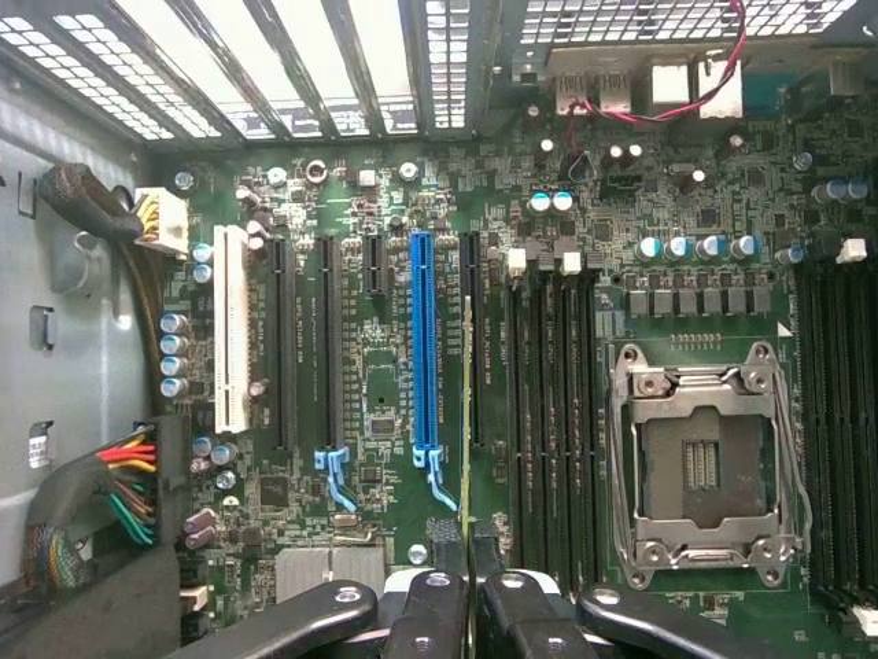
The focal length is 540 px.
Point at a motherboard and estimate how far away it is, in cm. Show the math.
Position in the image: (528, 332)
Endpoints: (163, 374), (801, 378)
Span in the image = √((801 − 163)² + (378 − 374)²) = 638 px
Real span ≈ 27.2 cm
Depth = focal length × real span / span in the image = 540 × 27.2 / 638 = 23.0 cm
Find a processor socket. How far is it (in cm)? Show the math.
Position in the image: (703, 449)
Endpoints: (707, 366), (711, 567)
Span in the image = √((711 − 707)² + (567 − 366)²) = 201 px
Real span ≈ 8.3 cm
Depth = focal length × real span / span in the image = 540 × 8.3 / 201 = 22.3 cm
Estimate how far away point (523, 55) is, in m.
0.206
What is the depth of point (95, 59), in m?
0.167
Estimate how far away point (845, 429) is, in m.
0.226
